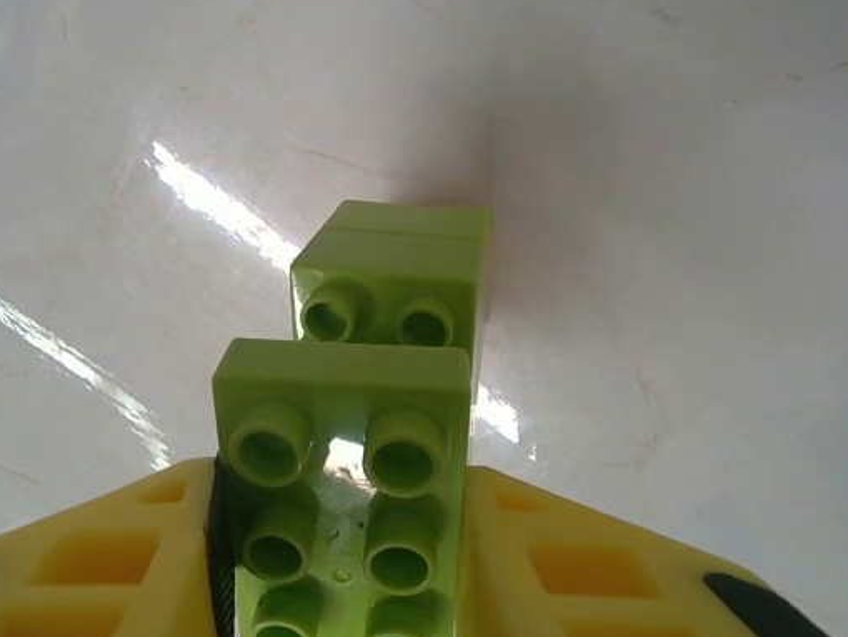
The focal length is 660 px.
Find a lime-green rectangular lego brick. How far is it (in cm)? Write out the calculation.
Location: (372, 217)
Edge pixels: (333, 213), (491, 225)
Size in pixels = √((491 - 333)² + (225 - 213)²) = 158 px
Actual size ≈ 3.3 cm
Distance = focal length · actual size / size in pixels = 660 · 3.3 / 158 = 13.8 cm
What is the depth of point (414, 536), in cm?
7.9
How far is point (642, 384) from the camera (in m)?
0.183
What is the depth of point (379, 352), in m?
0.084
